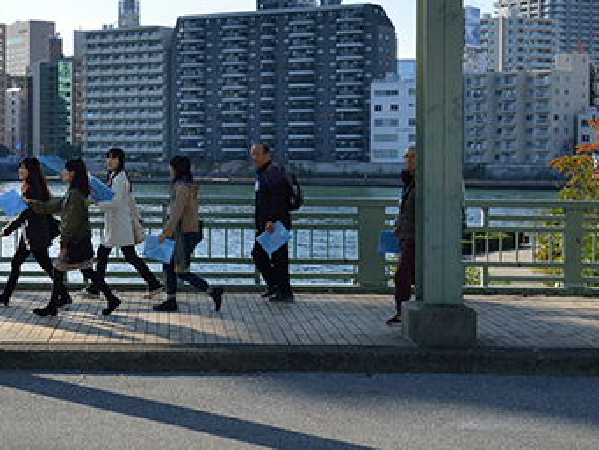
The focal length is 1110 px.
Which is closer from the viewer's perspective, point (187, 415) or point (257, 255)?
point (187, 415)

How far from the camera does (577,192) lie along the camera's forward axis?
44.1 m

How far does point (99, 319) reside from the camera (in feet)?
35.5

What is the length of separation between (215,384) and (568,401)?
253 centimetres

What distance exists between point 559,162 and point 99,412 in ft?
155

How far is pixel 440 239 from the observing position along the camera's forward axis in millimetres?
9564

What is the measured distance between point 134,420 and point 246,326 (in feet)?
11.7

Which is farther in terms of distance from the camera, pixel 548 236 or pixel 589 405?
pixel 548 236

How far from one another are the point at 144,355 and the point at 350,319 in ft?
9.26

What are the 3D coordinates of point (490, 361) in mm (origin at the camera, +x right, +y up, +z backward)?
(1519, -1092, -9285)

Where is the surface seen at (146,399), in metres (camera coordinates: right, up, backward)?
(-1.07, -1.22, -7.77)

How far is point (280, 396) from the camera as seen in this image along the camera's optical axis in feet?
26.3

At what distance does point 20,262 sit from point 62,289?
892mm

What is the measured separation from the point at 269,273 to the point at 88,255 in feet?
7.95

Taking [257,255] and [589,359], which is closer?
[589,359]

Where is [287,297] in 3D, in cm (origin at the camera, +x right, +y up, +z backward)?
(-16, -83, -1287)

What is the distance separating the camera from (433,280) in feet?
31.3

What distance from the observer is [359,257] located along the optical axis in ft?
45.3

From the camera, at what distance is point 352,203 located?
13.2 meters

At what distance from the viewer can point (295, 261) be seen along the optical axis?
1340 cm

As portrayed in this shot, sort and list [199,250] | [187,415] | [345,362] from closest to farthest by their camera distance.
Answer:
[187,415]
[345,362]
[199,250]

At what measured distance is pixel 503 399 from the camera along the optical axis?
8.16 m

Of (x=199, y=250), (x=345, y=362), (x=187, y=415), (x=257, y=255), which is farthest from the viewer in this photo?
(x=199, y=250)
